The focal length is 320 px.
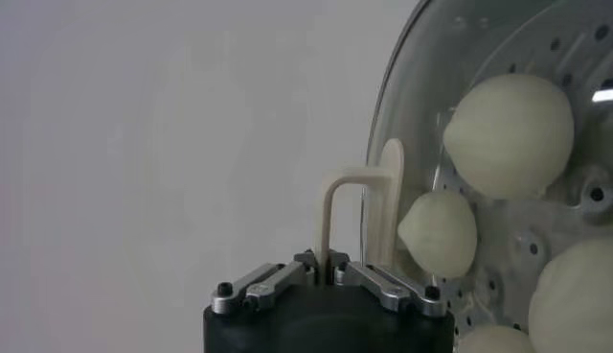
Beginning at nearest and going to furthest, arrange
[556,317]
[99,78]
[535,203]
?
[556,317]
[535,203]
[99,78]

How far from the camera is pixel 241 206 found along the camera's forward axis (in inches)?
18.19

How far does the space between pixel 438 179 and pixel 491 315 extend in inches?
4.60

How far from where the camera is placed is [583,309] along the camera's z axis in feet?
0.360

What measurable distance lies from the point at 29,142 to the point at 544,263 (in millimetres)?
601

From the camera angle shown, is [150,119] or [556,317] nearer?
[556,317]

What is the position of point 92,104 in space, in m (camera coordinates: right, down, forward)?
(-0.304, -0.104, 0.440)

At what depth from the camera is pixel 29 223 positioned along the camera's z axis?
45.1cm

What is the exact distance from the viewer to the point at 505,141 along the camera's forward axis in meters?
0.166

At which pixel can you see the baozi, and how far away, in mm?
(510, 135), 164 mm

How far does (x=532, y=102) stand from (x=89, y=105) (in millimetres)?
511

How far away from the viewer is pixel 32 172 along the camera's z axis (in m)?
0.445

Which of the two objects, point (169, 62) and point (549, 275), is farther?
point (169, 62)

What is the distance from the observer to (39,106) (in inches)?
17.22

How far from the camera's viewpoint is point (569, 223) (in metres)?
0.167

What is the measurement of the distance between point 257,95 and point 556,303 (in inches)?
15.89

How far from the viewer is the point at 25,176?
1.460 ft

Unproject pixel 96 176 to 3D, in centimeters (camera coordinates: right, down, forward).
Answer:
(-30.5, -0.3, 44.9)
